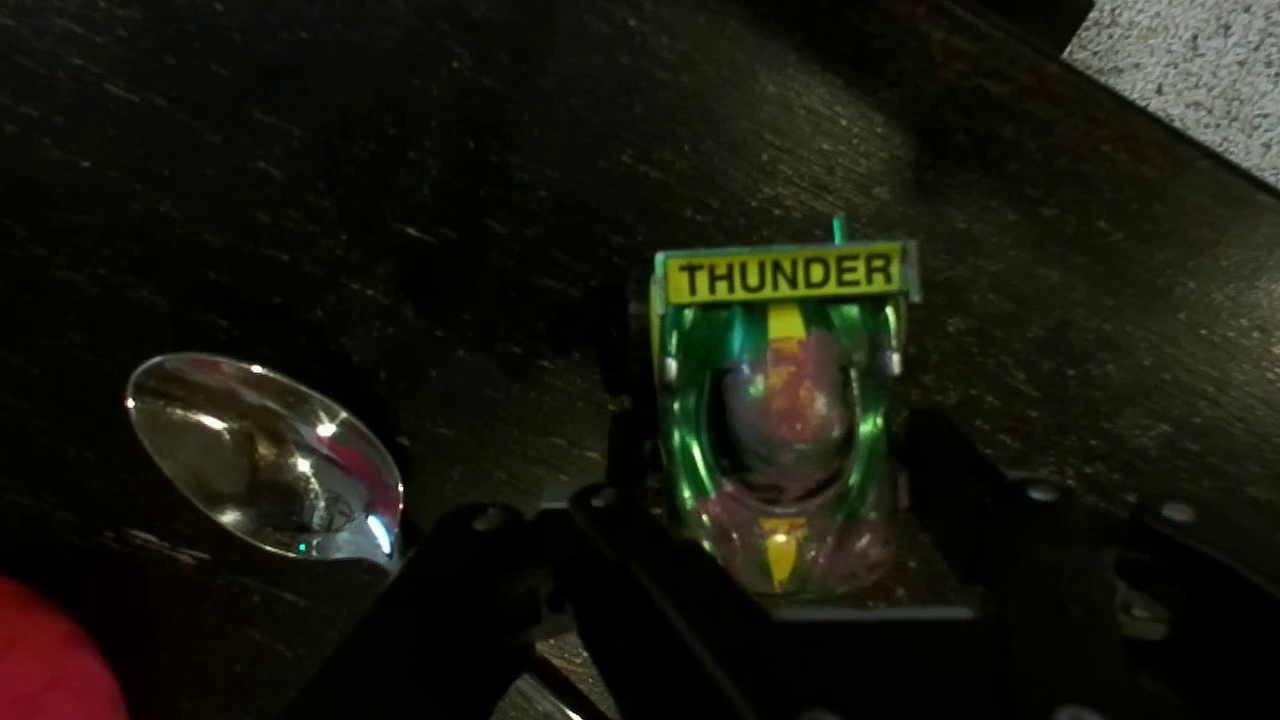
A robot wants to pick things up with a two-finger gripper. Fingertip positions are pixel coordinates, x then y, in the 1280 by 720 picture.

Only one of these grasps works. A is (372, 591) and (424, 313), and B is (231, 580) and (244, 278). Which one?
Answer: B

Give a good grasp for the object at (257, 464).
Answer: [[158, 312], [420, 572]]

